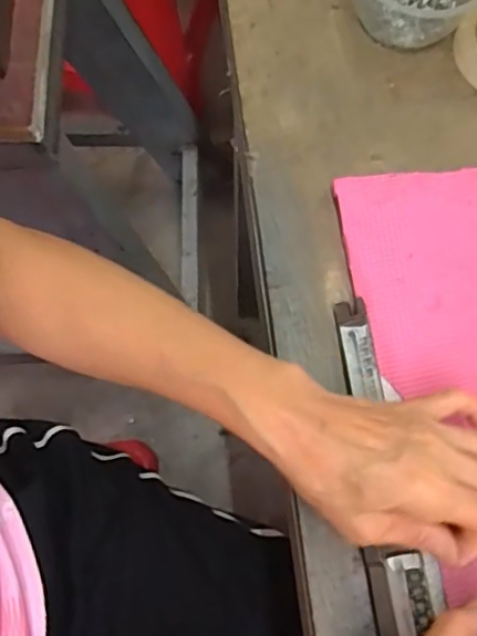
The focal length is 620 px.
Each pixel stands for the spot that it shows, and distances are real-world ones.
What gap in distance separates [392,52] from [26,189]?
352 mm

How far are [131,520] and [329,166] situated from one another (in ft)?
1.140

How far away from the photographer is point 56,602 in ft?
1.571

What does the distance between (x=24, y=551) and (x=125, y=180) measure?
867mm

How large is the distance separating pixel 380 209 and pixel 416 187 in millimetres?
34

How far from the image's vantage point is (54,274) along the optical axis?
14.46 inches

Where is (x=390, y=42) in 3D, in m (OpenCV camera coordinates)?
(0.121, -0.220, 0.476)

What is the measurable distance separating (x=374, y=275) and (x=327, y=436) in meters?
0.141

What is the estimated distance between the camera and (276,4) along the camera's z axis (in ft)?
1.609

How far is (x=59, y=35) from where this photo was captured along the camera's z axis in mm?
566

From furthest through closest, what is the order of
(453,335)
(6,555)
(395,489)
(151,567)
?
(151,567) → (6,555) → (453,335) → (395,489)

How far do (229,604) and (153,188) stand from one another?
833mm

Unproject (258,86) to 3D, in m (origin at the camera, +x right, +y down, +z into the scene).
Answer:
(0.016, -0.178, 0.469)

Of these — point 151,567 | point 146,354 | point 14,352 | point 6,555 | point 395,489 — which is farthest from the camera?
point 14,352

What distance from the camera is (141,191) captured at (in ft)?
4.011

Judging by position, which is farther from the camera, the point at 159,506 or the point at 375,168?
the point at 159,506

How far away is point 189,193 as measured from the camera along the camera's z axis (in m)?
1.022

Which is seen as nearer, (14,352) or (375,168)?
(375,168)

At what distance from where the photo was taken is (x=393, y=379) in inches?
15.64

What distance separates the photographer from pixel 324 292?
0.428 meters

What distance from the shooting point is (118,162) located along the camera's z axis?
1.200 meters

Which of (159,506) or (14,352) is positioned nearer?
(159,506)

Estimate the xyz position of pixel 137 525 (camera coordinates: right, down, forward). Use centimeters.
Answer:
(-8.6, 18.1, 55.9)
